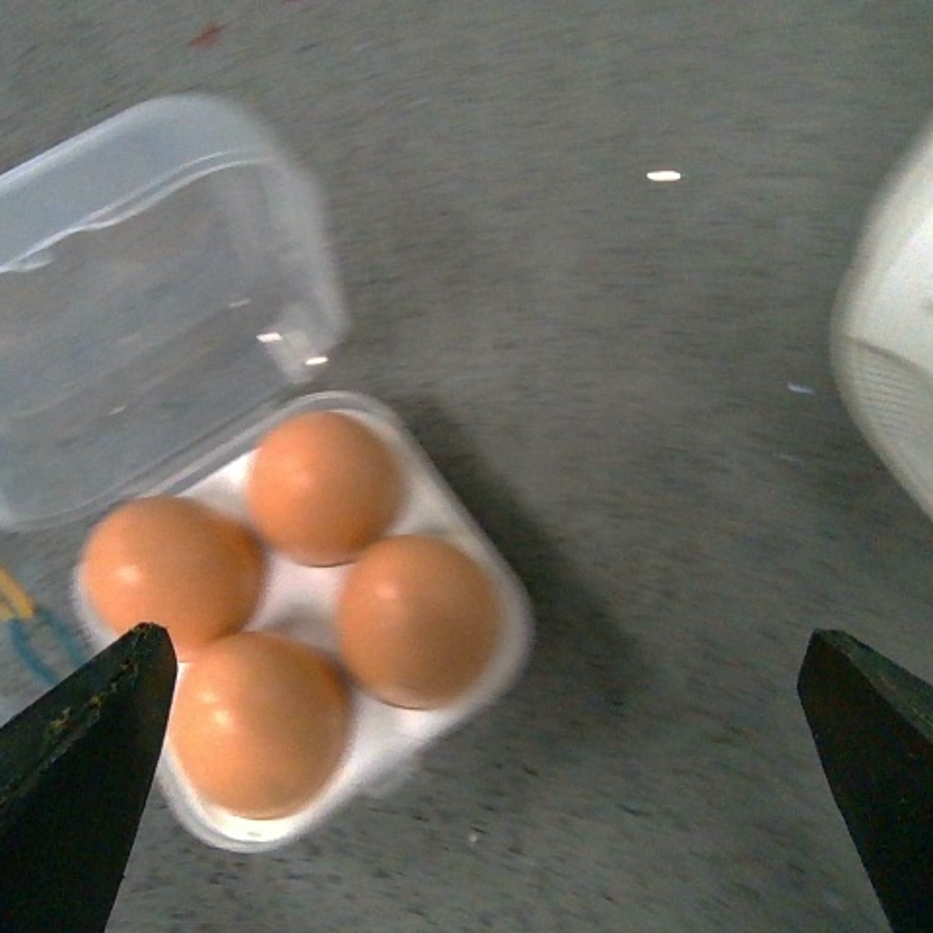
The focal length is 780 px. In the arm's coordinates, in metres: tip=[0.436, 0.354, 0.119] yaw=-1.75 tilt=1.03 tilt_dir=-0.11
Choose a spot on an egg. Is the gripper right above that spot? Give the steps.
Egg: at (261, 704)
Spot straight below the gripper: (484, 783)
Gap right in the image ~ -0.051 m
Gap up in the image ~ 0.010 m
Image right, in the arm's axes = (cos(yaw), sin(yaw)) = (cos(-1.75), sin(-1.75)) = (-0.178, -0.984)
Image up, in the arm's axes = (-sin(yaw), cos(yaw)) = (0.984, -0.178)
Move = gap right * image right + gap up * image up = -0.051 * (-0.178, -0.984) + 0.010 * (0.984, -0.178) = (0.019, 0.048) m
Goal = tip + move = (0.436, 0.354) + (0.019, 0.048) = (0.455, 0.402) m
Length of the move = sqrt(0.019**2 + 0.048**2) = 0.052 m
Lined up (within 0.02 m)? 0.052 >= 0.02, so no
